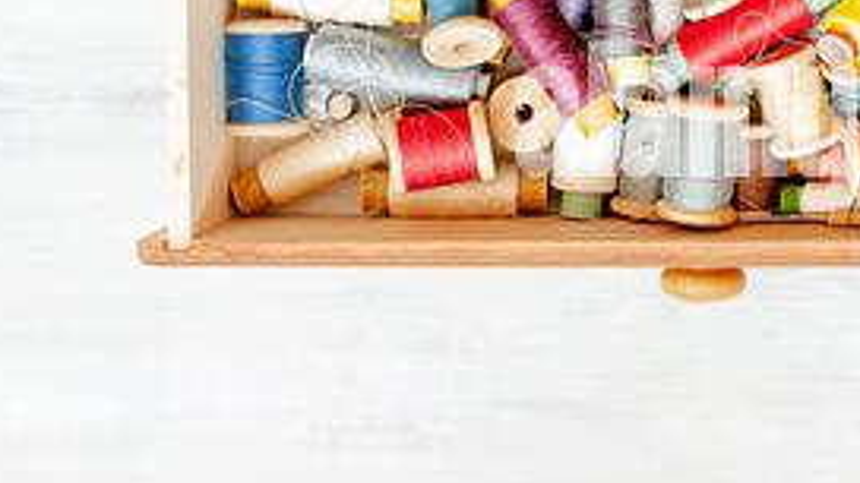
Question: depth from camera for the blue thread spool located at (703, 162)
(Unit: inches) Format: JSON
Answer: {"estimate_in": 24.0}

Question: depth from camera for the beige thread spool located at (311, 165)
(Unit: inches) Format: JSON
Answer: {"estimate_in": 25.0}

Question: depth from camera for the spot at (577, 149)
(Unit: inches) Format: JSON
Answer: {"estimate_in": 24.7}

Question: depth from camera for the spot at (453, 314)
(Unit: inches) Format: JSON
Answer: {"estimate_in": 28.7}

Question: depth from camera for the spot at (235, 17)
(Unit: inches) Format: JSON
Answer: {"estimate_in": 25.3}

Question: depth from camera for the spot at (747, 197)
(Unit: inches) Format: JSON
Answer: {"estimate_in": 24.8}

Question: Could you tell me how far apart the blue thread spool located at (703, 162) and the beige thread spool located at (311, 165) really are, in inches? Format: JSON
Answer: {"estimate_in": 5.1}

